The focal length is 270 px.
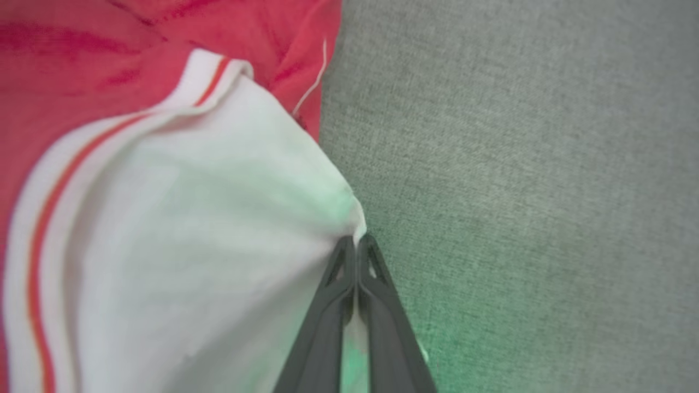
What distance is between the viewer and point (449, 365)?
0.11 m

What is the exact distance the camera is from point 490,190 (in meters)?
0.11

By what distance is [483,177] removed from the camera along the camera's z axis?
10.8 centimetres
